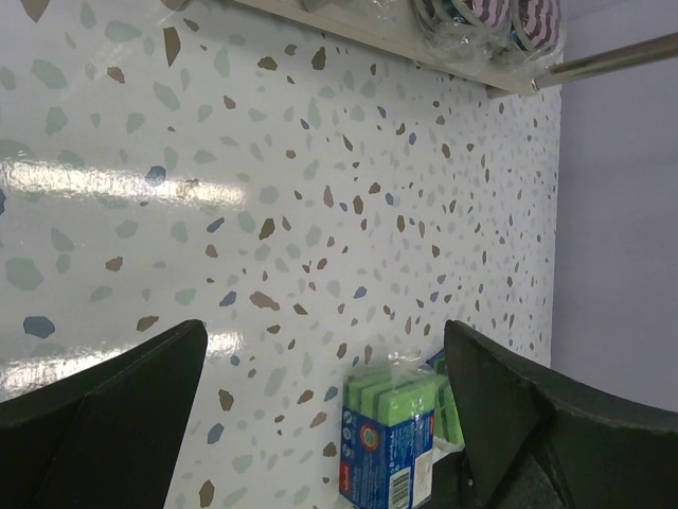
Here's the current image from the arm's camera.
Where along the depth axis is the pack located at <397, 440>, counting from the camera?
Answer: 37.0cm
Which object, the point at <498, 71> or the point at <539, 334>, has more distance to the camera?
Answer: the point at <539, 334>
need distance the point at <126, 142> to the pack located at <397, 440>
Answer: 32.2cm
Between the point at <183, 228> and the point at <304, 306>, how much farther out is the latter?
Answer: 8.1cm
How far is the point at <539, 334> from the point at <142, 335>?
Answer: 71.2cm
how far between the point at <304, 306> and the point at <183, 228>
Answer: 13.0cm
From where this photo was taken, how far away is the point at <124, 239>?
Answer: 26.5cm
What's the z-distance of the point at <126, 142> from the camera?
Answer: 26.3cm
